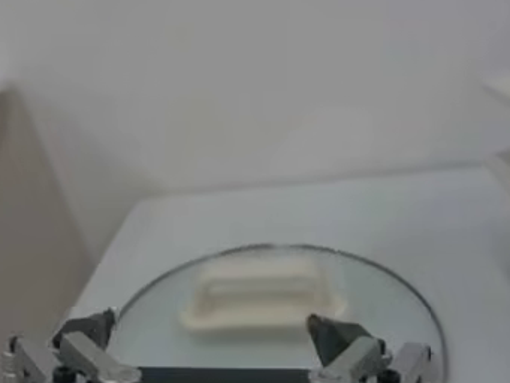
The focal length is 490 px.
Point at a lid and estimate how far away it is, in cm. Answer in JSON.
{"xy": [299, 273], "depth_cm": 39.0}
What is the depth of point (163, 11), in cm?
64.4
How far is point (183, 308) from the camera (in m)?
0.473
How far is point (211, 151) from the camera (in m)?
0.714
